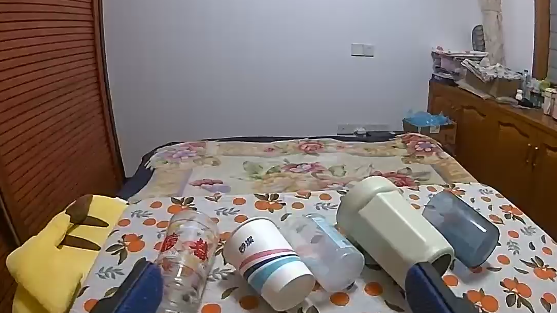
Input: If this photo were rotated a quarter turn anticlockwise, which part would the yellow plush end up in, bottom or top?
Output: Bottom.
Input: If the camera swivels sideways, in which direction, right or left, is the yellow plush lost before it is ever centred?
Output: Right.
